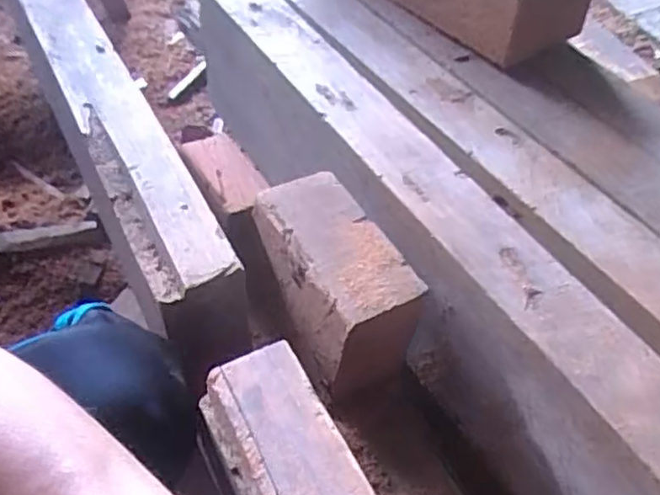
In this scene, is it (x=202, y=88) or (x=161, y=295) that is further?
(x=202, y=88)

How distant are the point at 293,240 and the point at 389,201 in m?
0.073

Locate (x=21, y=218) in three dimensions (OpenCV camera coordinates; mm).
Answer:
(-450, -42, 977)

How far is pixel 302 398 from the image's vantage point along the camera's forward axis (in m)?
0.326

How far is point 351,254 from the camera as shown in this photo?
407 millimetres

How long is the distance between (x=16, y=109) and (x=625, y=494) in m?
1.177

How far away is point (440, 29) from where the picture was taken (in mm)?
548

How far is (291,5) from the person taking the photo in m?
0.580

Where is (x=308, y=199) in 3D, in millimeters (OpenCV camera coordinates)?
(-14, -31, 437)

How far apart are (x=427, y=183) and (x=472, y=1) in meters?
0.162

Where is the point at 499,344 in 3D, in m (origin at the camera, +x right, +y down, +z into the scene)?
(0.095, 0.055, 0.383)

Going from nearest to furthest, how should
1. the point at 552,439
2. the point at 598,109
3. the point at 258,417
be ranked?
the point at 258,417, the point at 552,439, the point at 598,109

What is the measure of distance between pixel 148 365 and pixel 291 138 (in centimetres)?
25.6

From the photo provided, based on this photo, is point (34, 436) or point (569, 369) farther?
point (569, 369)

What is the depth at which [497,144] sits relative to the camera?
18.20 inches

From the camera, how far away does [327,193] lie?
0.442m

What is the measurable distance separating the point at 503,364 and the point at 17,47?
1.352 m

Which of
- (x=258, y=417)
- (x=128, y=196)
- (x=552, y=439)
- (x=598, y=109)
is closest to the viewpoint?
(x=258, y=417)

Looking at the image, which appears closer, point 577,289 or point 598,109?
point 577,289

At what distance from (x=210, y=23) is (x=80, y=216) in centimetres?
49.2

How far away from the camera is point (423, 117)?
487 millimetres

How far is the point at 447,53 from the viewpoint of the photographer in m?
0.530

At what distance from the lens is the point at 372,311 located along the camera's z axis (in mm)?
379
